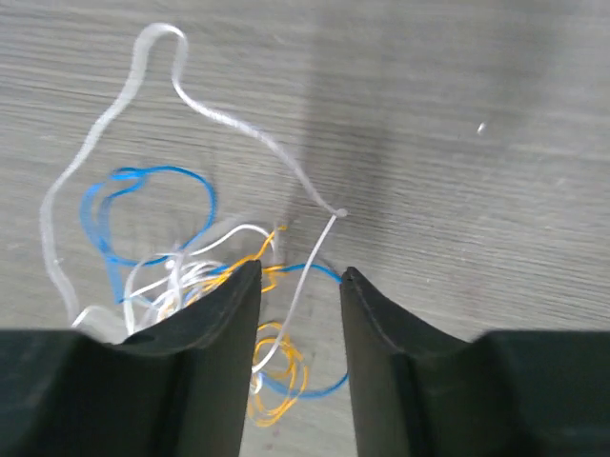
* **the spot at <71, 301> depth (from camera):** 24 cm
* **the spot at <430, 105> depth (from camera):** 15 cm
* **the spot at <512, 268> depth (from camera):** 17 cm
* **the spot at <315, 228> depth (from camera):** 18 cm
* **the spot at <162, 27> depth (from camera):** 17 cm
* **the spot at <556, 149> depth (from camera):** 15 cm
